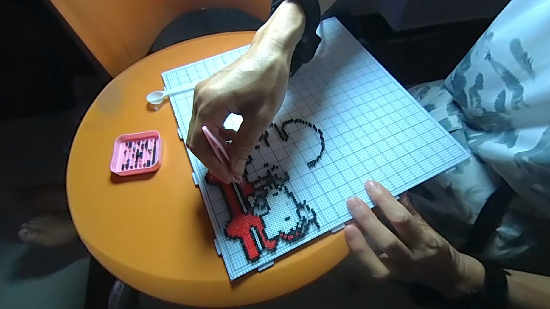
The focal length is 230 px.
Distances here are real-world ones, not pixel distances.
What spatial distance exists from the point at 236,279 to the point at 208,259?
31mm

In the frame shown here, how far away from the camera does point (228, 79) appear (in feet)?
0.621

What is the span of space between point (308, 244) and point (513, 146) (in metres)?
0.226

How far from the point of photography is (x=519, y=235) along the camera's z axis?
31.3 centimetres

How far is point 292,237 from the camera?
218 mm

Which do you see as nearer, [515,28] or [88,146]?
[515,28]

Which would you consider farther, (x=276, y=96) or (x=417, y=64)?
(x=417, y=64)

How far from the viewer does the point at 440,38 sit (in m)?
0.907

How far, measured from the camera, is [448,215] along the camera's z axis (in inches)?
13.77

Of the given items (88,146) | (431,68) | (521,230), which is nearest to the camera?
(88,146)

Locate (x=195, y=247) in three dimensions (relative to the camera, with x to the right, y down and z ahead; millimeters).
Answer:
(-73, 86, 217)

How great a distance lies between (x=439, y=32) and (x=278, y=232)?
3.510 ft

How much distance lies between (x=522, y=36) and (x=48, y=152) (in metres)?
0.978

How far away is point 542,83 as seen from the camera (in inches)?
7.70

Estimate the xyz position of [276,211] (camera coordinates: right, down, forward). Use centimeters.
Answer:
(0.2, 5.6, 23.0)

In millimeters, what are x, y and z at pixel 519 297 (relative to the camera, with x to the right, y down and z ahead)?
(252, 148, 242)

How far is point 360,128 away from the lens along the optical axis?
0.913ft

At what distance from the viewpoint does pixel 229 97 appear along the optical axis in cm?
18.6

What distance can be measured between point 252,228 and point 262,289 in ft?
0.171

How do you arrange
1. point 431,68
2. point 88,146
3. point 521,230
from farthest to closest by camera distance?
point 431,68 → point 521,230 → point 88,146

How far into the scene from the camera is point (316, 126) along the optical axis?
0.913ft

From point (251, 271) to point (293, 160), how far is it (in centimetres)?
11.7
